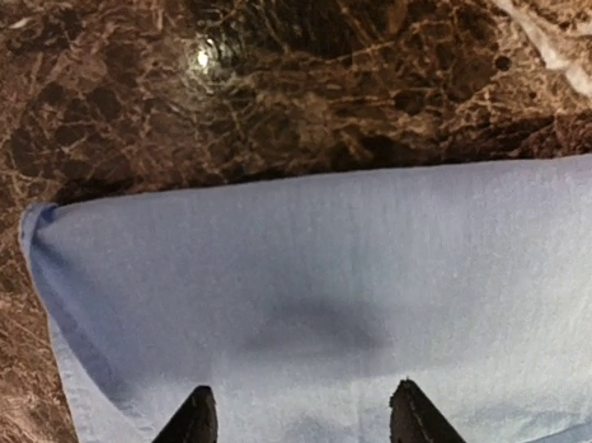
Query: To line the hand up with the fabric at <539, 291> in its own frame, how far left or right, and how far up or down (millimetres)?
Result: right 54 mm, up 26 mm
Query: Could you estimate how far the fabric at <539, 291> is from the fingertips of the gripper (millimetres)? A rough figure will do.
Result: roughly 61 mm
